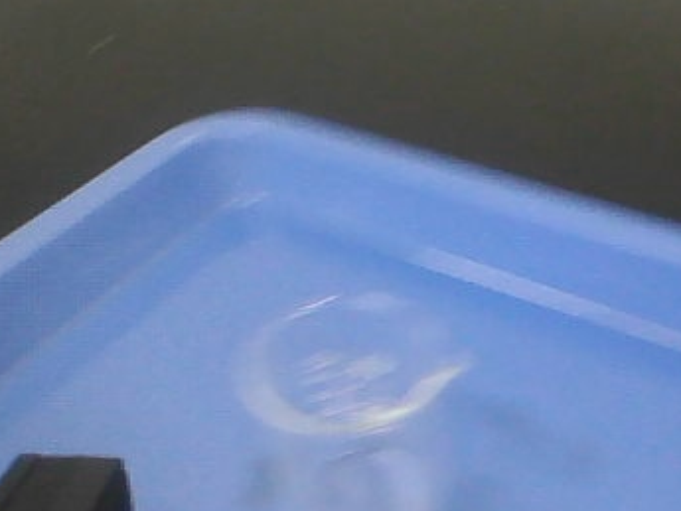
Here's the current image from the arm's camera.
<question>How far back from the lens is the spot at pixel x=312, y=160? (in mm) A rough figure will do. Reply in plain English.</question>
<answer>From the viewpoint of this photo, the spot at pixel x=312, y=160 is 374 millimeters away.</answer>
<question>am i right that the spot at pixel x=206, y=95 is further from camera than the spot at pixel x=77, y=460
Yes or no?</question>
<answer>yes</answer>
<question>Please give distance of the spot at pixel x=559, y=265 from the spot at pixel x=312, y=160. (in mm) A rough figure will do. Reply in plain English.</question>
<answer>The 3D distance between the spot at pixel x=559, y=265 and the spot at pixel x=312, y=160 comes to 105 millimeters.</answer>
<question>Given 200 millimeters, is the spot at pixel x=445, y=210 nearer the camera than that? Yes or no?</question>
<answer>no</answer>
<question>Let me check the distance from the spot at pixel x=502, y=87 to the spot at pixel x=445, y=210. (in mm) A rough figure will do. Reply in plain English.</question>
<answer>The Euclidean distance from the spot at pixel x=502, y=87 to the spot at pixel x=445, y=210 measures 138 millimeters.</answer>
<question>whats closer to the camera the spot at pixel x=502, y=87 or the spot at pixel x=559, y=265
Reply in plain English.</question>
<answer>Of the spot at pixel x=502, y=87 and the spot at pixel x=559, y=265, the camera is closer to the spot at pixel x=559, y=265.</answer>
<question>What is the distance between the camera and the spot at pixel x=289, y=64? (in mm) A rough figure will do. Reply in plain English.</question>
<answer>In camera coordinates, the spot at pixel x=289, y=64 has a depth of 497 millimeters.</answer>
